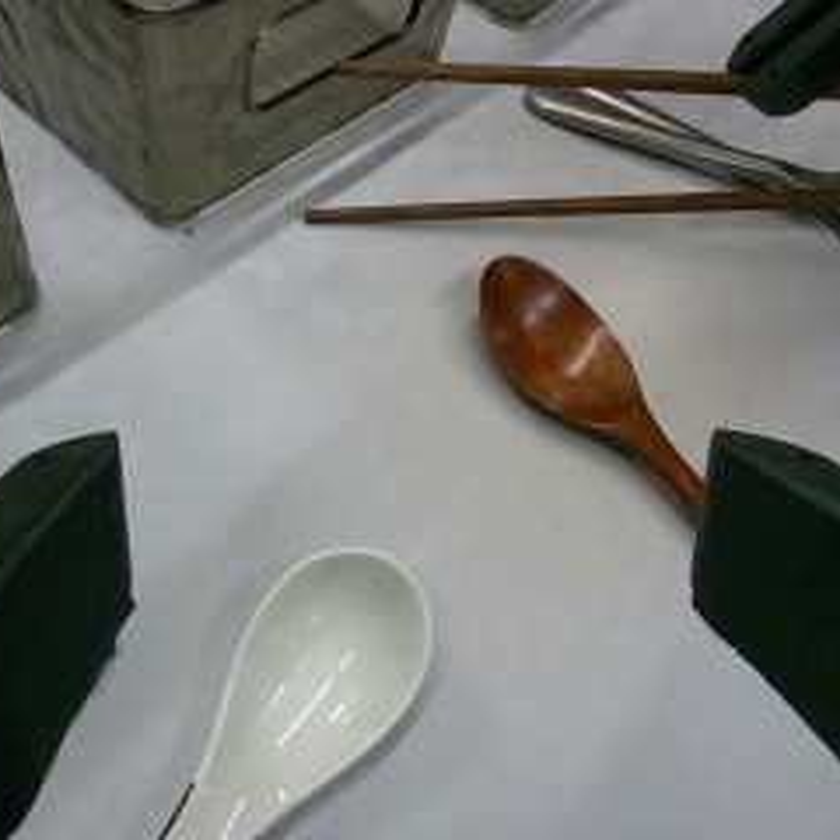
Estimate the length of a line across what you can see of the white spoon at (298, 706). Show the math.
Physical span ≈ 3.7 cm
Endpoints: (230, 679), (380, 739)
Apparent span = √((380 − 230)² + (739 − 679)²) = 162 px
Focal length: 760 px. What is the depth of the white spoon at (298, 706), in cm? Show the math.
Depth = focal length × physical span ÷ apparent span = 760 × 3.7 ÷ 162 = 17.4 cm
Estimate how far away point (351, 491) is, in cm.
21.9
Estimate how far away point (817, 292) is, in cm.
29.0
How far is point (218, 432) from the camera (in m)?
0.222
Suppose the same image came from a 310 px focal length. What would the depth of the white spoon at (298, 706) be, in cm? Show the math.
Depth = focal length × physical span ÷ apparent span = 310 × 3.7 ÷ 162 = 7.1 cm
